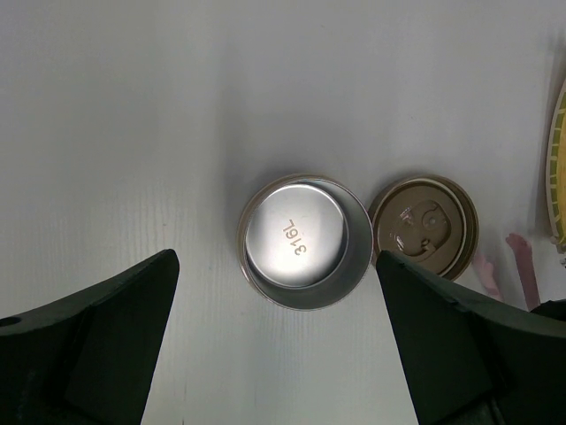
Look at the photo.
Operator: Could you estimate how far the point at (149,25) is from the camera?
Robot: Depth: 11.6 inches.
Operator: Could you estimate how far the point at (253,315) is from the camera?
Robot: Depth: 13.0 inches.
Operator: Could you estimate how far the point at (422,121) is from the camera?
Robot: Depth: 13.5 inches.
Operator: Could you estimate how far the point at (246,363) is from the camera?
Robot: Depth: 13.1 inches.
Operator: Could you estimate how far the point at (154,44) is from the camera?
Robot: Depth: 11.6 inches.
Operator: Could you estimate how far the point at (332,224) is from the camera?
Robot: Depth: 12.9 inches.
